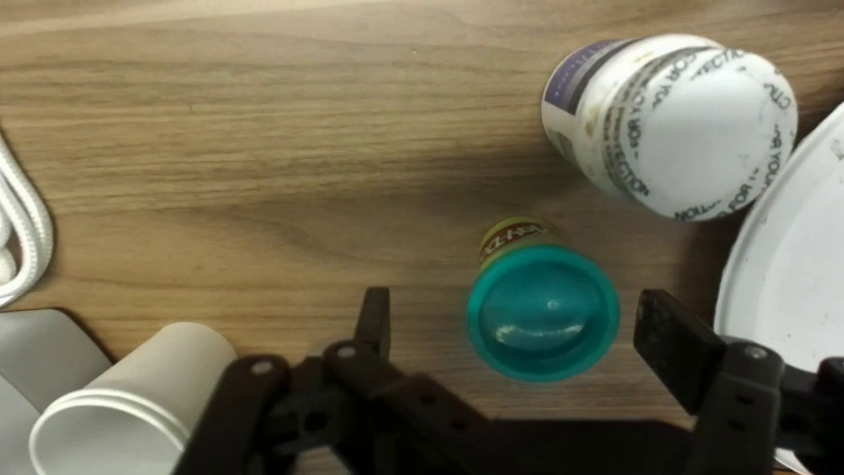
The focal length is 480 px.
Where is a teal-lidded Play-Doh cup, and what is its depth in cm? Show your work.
Position in the image: (544, 313)
Endpoints: (472, 287), (619, 320)
Size in pixels = √((619 − 472)² + (320 − 287)²) = 151 px
Physical size ≈ 5.0 cm
Depth = focal length × physical size / size in pixels = 480 × 5.0 / 151 = 15.9 cm
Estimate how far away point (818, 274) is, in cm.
20.6
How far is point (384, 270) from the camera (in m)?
0.218
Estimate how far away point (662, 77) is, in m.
0.106
